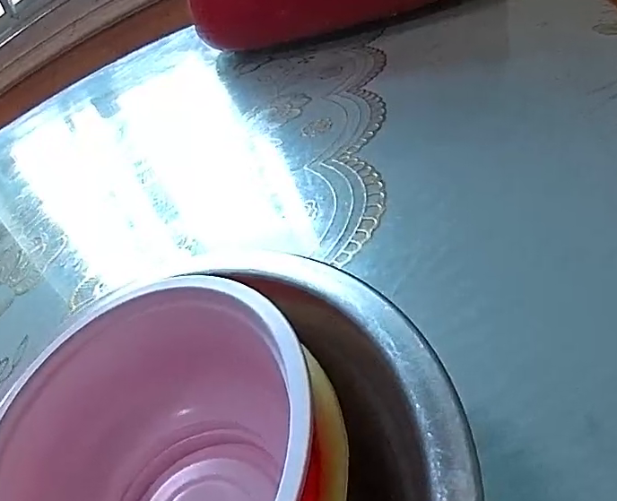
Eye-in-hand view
Is the separation between the yellow bowl at (333,432) and the camera under 0.25 m? Answer yes or no. yes
Depth reading at the steel basin at (450,448) (metres)? Just the number. 0.098
Determine whether pixel (404,488) is positioned at a distance of less than 0.2 m from the camera. Answer yes or no. yes
Range to pixel (478,323) (metres)? Just the number. 0.188
Order pixel (427,33) and pixel (17,409) by distance to the camera: which is closest? pixel (17,409)
